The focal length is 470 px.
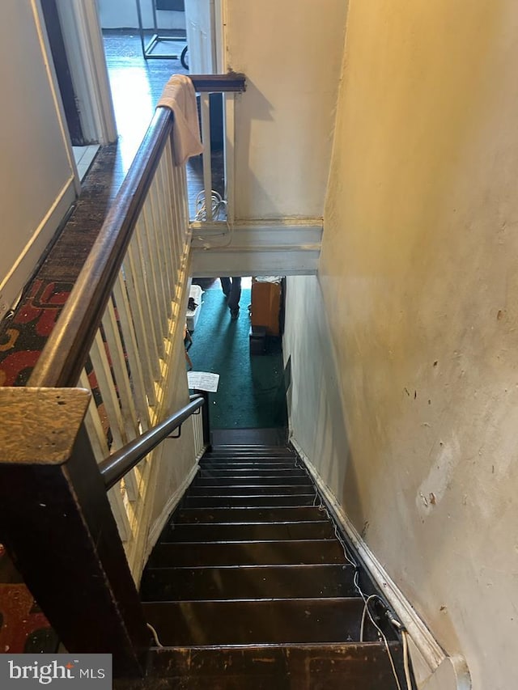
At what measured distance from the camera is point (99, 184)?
10.1 feet

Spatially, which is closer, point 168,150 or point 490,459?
point 490,459

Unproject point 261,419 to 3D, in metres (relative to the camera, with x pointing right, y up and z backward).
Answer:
(0.02, -0.86, -5.38)

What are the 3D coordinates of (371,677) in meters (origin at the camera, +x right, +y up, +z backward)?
(0.30, -0.88, -1.24)

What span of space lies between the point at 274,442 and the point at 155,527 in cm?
324

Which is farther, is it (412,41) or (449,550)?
(412,41)

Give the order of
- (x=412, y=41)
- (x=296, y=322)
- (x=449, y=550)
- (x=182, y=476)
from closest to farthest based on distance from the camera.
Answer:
(x=449, y=550) < (x=412, y=41) < (x=182, y=476) < (x=296, y=322)

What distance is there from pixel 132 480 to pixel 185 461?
145 centimetres

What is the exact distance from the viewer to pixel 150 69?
5.53 metres

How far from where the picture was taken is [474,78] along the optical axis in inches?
39.8

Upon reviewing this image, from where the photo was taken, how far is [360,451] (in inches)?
77.8

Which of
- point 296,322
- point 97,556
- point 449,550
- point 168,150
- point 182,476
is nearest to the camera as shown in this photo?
point 97,556

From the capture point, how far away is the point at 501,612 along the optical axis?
2.87 ft

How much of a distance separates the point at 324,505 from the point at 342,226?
1521 mm

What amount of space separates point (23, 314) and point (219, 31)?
171 centimetres

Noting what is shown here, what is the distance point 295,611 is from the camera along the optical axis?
1.53 m

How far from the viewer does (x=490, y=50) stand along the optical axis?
0.95 meters

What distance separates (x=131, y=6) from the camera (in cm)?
705

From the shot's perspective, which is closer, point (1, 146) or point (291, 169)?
point (1, 146)

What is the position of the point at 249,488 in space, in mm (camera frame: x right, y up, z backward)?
(-59, -906, -2941)

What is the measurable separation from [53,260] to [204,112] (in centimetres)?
114

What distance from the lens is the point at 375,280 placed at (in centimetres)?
177

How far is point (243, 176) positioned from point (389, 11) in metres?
1.27
